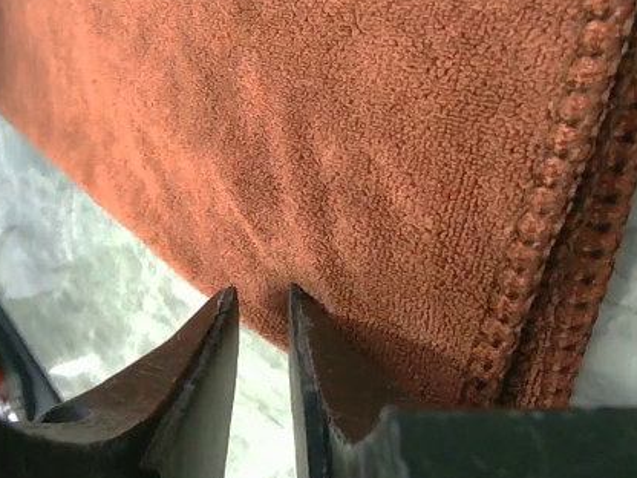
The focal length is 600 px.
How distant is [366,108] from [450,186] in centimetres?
2.2

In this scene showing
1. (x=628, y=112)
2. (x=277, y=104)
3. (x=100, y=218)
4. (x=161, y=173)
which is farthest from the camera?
(x=100, y=218)

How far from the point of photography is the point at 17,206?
0.36 metres

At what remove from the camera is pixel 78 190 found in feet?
0.89

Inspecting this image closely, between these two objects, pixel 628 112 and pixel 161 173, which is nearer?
pixel 628 112

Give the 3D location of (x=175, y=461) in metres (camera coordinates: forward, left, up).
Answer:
(0.085, 0.020, -0.032)

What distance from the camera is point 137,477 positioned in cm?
6.6

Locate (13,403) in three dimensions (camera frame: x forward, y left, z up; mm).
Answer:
(475, 248, -134)

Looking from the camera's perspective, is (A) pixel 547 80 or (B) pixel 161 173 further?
(B) pixel 161 173

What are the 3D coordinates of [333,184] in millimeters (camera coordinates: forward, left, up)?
(123, -3, 11)

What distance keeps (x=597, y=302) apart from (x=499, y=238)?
0.02 metres

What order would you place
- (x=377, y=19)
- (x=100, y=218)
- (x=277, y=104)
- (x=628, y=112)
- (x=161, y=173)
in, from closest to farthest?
(x=628, y=112), (x=377, y=19), (x=277, y=104), (x=161, y=173), (x=100, y=218)

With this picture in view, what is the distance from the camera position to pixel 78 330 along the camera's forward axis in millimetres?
326

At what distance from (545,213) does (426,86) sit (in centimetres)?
2.9

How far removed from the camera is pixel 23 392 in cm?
44.7

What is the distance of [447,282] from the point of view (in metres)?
0.11

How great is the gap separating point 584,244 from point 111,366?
0.849ft

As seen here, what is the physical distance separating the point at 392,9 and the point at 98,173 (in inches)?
5.52

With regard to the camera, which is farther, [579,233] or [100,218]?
[100,218]

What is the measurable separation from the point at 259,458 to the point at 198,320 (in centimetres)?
10.1

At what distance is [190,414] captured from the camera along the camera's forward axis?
9.6cm

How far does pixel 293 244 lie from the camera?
138 mm

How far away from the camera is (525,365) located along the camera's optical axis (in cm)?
10.5
